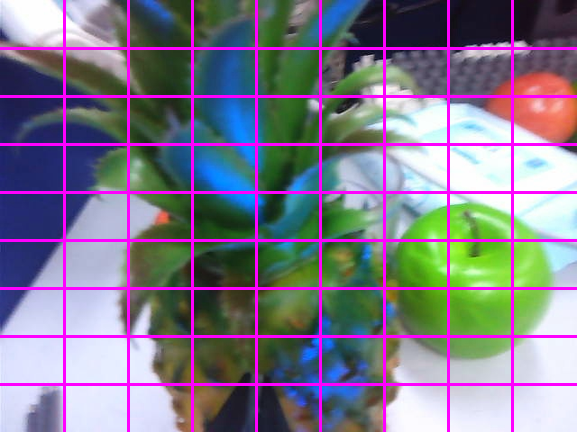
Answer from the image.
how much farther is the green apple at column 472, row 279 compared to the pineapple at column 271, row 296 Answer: approx. 3.1 inches
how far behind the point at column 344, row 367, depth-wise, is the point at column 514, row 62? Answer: approx. 13.3 inches
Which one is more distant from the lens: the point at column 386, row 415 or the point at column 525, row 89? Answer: the point at column 525, row 89
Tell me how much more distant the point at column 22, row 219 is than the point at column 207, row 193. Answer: approx. 7.7 inches
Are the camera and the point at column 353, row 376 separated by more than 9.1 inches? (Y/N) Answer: N
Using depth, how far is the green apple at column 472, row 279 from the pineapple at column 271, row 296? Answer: approx. 4.8 inches
